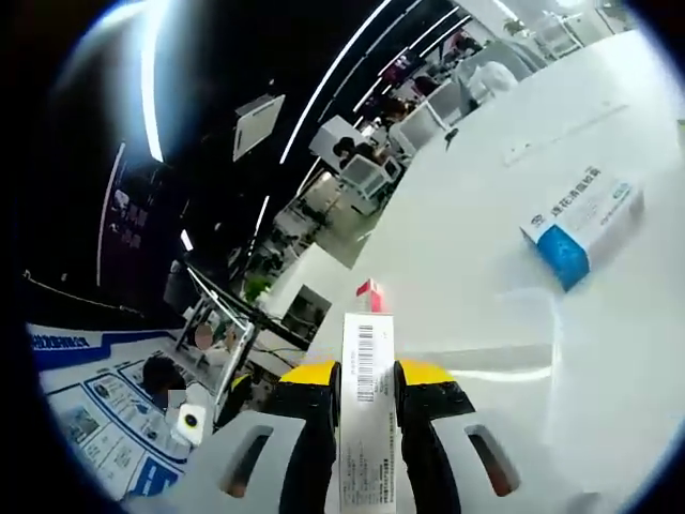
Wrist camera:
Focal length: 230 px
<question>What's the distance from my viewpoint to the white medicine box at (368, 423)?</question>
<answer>9.1 centimeters</answer>
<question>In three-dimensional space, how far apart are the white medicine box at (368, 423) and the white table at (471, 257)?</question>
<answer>24.3 centimeters</answer>
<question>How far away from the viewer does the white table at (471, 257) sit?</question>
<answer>27.4 centimeters</answer>
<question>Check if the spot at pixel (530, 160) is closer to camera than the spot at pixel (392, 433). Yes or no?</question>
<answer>No</answer>
